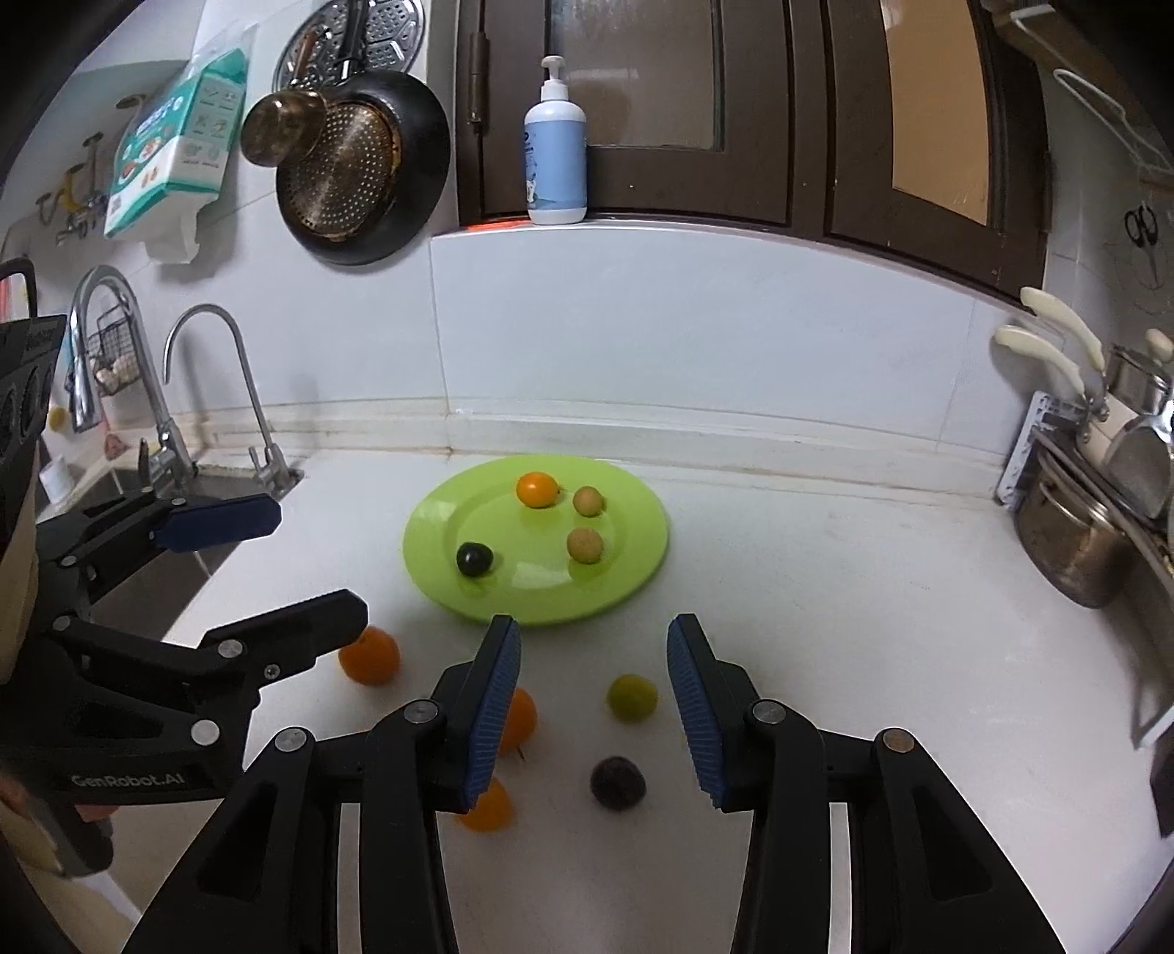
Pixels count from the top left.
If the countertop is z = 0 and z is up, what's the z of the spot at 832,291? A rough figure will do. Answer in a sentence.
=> It's 8 in up.
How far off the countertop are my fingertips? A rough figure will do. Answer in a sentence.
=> The tips are 6 in up.
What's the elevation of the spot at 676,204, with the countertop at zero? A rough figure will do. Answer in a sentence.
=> Its height is 11 in.
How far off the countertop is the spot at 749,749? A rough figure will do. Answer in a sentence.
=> It's 7 in up.
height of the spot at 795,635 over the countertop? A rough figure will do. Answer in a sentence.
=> It's 0 in up.
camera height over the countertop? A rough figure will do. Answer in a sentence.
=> It's 10 in up.
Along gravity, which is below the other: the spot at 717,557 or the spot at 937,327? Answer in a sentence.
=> The spot at 717,557 is lower.
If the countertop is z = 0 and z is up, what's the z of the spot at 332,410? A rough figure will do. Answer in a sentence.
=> Its height is 2 in.
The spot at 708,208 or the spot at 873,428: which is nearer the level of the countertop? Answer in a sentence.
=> It's the spot at 873,428.
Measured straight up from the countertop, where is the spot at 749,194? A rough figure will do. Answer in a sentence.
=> It's 12 in up.
